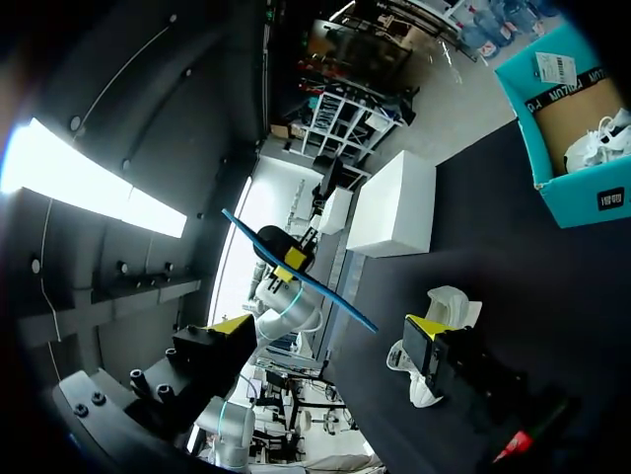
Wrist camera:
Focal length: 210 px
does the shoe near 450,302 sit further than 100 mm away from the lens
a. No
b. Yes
b
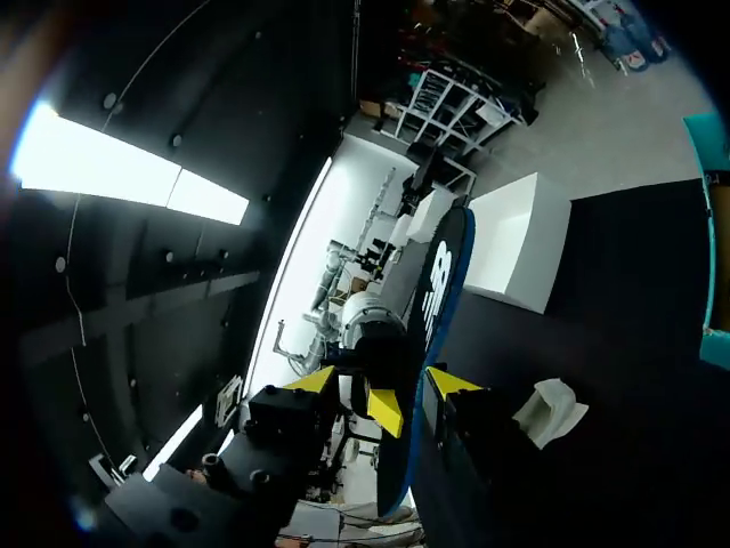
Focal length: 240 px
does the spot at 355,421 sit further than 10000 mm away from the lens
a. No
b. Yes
a
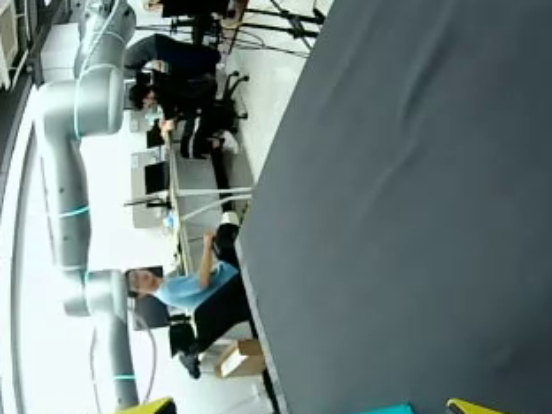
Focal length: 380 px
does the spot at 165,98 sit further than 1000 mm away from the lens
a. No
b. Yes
b
